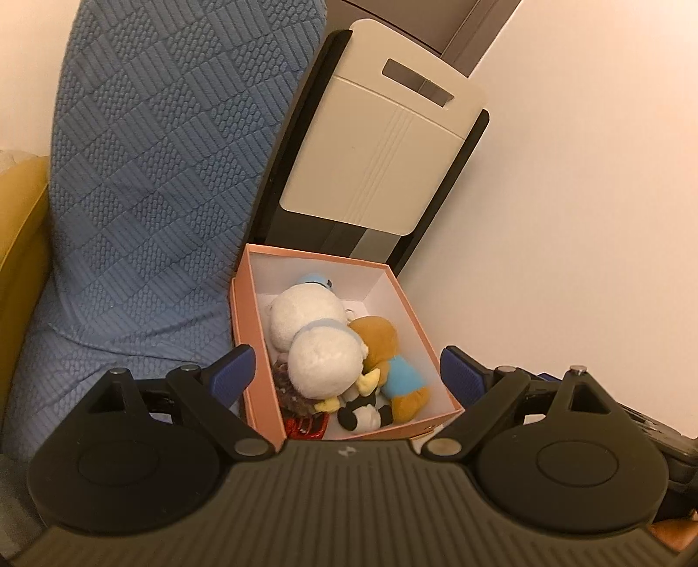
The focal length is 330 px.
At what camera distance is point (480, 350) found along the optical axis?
1.867ft

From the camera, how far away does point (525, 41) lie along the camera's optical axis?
0.514 metres

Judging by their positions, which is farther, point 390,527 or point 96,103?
point 96,103

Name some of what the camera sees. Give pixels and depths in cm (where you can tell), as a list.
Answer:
- pink box [261,378]
- white plush [314,340]: 43.8 cm

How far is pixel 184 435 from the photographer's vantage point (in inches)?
2.32

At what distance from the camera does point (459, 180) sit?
656 millimetres

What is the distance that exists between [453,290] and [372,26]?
51.4 cm

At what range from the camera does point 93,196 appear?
15.21 inches

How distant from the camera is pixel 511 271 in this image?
1.755ft

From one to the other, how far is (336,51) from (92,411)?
486mm

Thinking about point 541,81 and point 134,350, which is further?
point 541,81

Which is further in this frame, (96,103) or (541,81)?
(541,81)

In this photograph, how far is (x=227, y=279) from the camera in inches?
22.50

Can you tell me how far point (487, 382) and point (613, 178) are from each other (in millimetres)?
498

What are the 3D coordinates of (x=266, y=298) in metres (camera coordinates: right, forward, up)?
(-0.157, 0.613, -0.046)

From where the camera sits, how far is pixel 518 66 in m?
0.532

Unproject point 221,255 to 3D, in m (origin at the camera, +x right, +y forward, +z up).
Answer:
(-0.218, 0.533, 0.033)

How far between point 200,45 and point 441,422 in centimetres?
67.4
